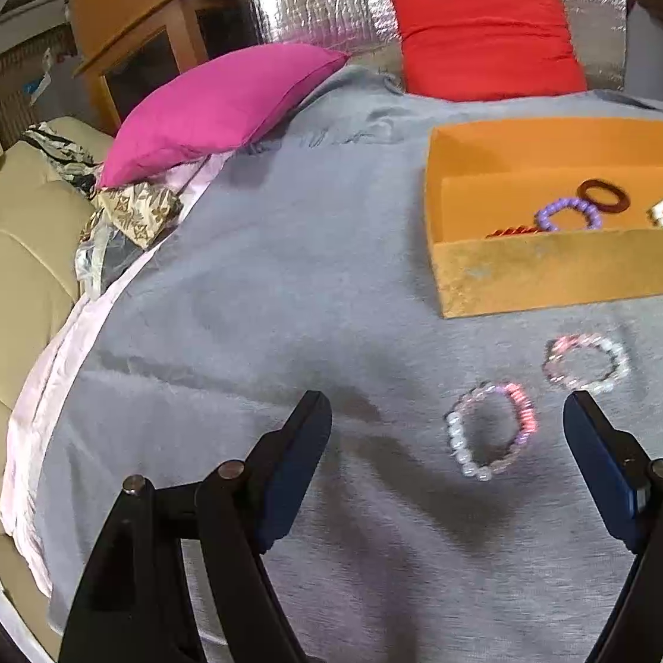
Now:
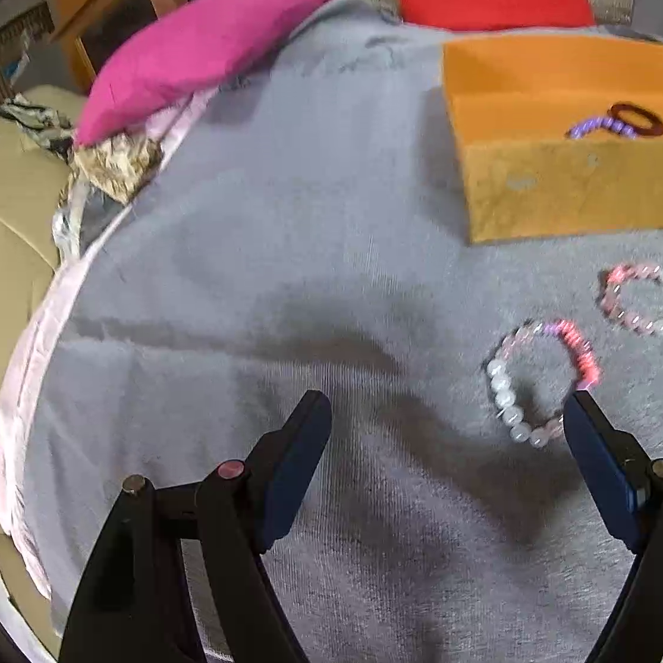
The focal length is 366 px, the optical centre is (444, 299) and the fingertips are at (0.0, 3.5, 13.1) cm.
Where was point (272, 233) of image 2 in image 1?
[278, 294]
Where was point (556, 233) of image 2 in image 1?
[514, 309]
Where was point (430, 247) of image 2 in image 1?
[410, 318]
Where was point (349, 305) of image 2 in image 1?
[340, 363]
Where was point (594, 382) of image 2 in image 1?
[532, 432]
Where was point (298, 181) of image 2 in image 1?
[301, 247]
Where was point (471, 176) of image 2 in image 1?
[439, 266]
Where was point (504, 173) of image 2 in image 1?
[465, 265]
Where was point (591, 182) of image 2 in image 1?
[542, 269]
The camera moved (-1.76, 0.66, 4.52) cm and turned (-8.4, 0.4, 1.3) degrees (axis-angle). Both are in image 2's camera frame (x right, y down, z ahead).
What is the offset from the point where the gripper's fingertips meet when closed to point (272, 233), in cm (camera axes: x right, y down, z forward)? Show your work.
Match in image 1: (278, 294)
Lens distortion: too large to triangulate
Estimated depth ≈ 23.6 cm
Right of the camera ≈ -12.3 cm
Down from the camera ≈ -4.6 cm
From the fingertips = (right, down, depth) - fingertips = (-12.3, -4.6, 23.6) - (0.0, 3.5, 13.1) = (-12.3, -8.1, 10.5) cm
Would closing now pinch that exact spot? no
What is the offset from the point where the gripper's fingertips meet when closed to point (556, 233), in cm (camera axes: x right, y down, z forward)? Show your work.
Match in image 1: (514, 309)
Lens distortion: too large to triangulate
Estimated depth ≈ 19.1 cm
Right of the camera ≈ 6.1 cm
Down from the camera ≈ -3.6 cm
From the fingertips = (right, down, depth) - fingertips = (6.1, -3.6, 19.1) - (0.0, 3.5, 13.1) = (6.1, -7.1, 6.0) cm
Would closing now pinch that exact spot? no
